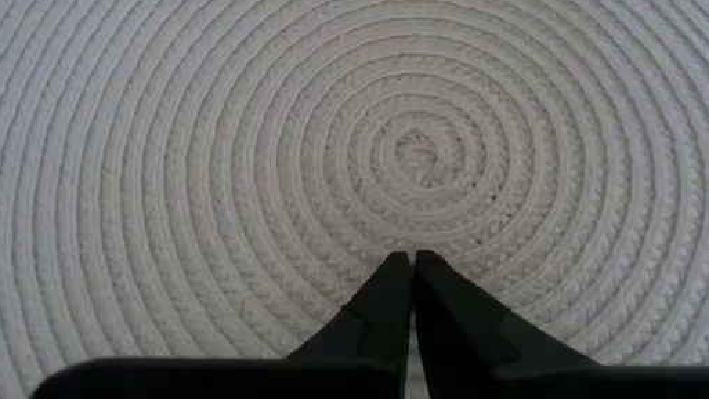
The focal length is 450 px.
camera distance: the spot at pixel 118,365 less than the spot at pixel 643,115? Yes.
Would you say the spot at pixel 239,25 sits under 30 centimetres away from the camera? Yes.
Are the camera and the spot at pixel 126,275 less than 5 centimetres apart? No.
Looking at this photo, what's the depth of the spot at pixel 498,289? Tell me briefly. 9.9 centimetres.
How far is the spot at pixel 300,42 from where the picture was taken? Answer in a sentence. I'd estimate 11.3 centimetres.
Measure how far the spot at pixel 498,289 and the spot at pixel 118,365 are from each other. Tell me briefly. Looks like 8.2 centimetres.
What depth does the camera see the spot at pixel 310,247 at? Answer in a sentence. The depth is 10.4 centimetres.
